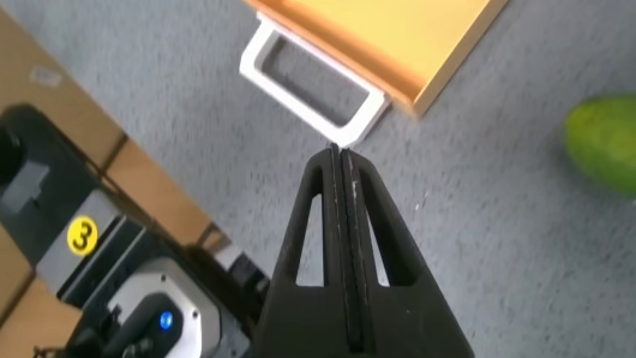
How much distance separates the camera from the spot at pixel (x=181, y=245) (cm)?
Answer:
52.2 cm.
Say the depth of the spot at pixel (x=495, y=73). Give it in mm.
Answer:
339 mm.
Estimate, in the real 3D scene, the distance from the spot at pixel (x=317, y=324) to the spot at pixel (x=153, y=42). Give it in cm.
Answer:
48.0 cm.
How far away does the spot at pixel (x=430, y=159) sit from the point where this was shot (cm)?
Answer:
34.9 cm.
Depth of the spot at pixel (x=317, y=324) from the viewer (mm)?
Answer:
69 mm.
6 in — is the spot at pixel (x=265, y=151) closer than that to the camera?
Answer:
No.
